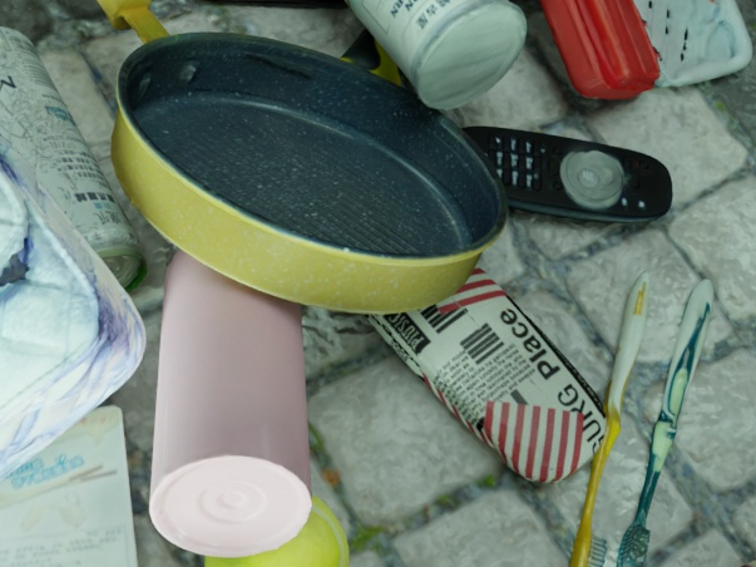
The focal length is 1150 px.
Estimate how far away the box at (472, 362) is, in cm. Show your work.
Opposite edges: (431, 305), (582, 467)
True span ≈ 11.7 cm
Span in the image = √((582 − 431)² + (467 − 305)²) = 221 px
Distance from the camera = focal length × true span ÷ span in the image = 1150 × 11.7 ÷ 221 = 60.9 cm
